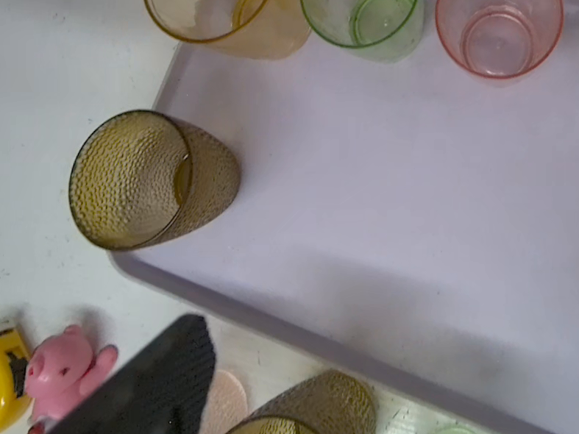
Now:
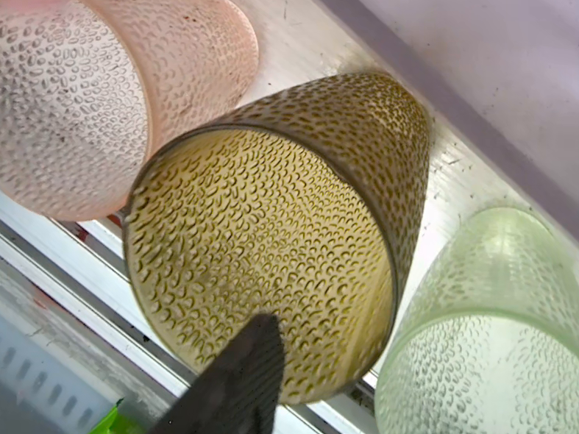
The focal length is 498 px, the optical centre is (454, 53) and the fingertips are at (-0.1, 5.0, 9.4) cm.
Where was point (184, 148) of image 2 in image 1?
out of view
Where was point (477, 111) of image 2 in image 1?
[396, 366]
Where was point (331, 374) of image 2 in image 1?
out of view
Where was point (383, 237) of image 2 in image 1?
out of view
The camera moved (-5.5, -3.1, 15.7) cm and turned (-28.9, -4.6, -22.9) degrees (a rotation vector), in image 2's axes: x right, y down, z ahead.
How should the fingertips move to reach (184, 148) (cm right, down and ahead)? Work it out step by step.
In image 1: out of view, so can't triangulate
Estimated depth ≈ 12.9 cm
Right of the camera ≈ -7.0 cm
Down from the camera ≈ 2.3 cm
From the fingertips = (right, down, depth) - fingertips = (-7.0, 2.3, 12.9) - (-0.1, 5.0, 9.4) = (-6.9, -2.7, 3.5) cm
Between the fingers? no
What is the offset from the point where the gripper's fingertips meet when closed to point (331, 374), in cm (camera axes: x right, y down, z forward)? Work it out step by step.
In image 1: out of view, so can't triangulate
Estimated depth ≈ 13.6 cm
Right of the camera ≈ -3.4 cm
Down from the camera ≈ 8.2 cm
From the fingertips = (right, down, depth) - fingertips = (-3.4, 8.2, 13.6) - (-0.1, 5.0, 9.4) = (-3.3, 3.2, 4.2) cm
Between the fingers? no
